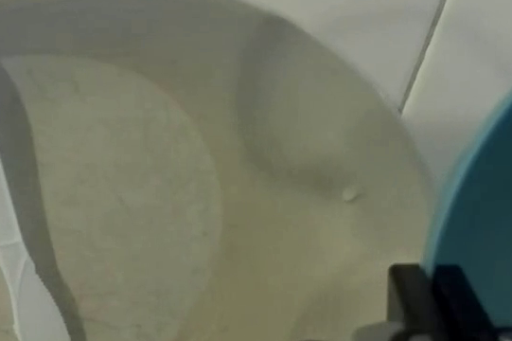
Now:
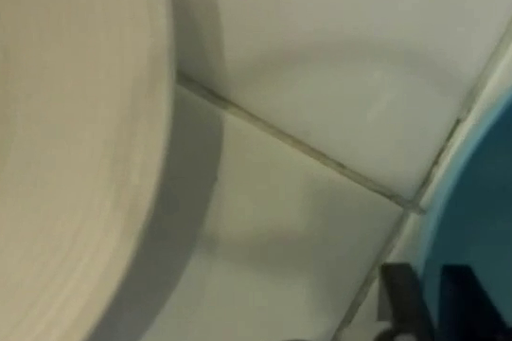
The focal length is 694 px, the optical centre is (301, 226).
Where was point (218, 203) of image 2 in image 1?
hidden
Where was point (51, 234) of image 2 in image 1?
out of view
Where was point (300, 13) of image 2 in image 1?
hidden
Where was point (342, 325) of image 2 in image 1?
out of view
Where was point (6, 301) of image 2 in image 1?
out of view
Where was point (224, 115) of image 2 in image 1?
hidden
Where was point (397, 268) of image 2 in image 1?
on the gripper
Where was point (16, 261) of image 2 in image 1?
out of view
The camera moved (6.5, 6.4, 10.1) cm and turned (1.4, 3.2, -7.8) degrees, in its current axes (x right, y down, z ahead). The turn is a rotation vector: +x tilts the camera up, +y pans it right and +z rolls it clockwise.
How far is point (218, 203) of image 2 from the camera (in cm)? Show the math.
Match in image 1: hidden, so can't triangulate
Depth ≈ 19.3 cm
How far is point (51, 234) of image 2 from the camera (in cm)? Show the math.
Match in image 1: out of view, so can't triangulate
Depth ≈ 16.3 cm
